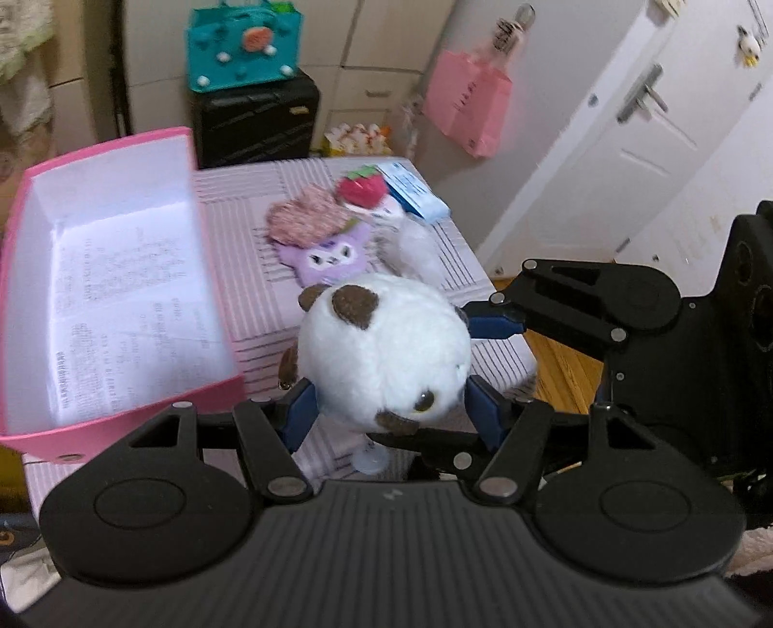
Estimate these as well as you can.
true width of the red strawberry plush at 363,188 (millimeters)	57
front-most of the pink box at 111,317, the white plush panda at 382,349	white plush panda
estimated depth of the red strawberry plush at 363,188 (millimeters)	411
